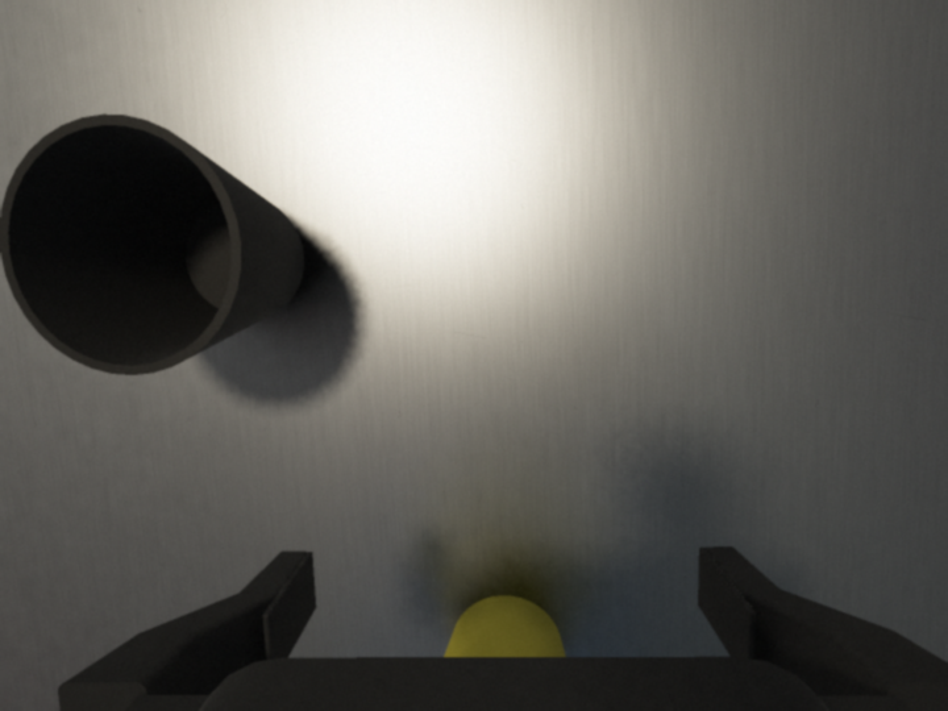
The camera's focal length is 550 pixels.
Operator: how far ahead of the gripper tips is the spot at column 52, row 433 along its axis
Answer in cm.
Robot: 10.3 centimeters
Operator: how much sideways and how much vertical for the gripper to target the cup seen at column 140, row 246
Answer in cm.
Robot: left: 14.0 centimeters and up: 9.3 centimeters
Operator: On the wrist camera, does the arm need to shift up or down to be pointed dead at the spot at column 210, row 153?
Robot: up
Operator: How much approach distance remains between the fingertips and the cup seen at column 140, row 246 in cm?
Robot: 7.1 centimeters
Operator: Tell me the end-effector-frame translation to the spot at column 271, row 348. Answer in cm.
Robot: left: 10.1 centimeters, up: 5.1 centimeters and forward: 9.7 centimeters
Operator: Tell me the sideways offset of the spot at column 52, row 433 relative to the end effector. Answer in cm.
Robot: left: 21.0 centimeters
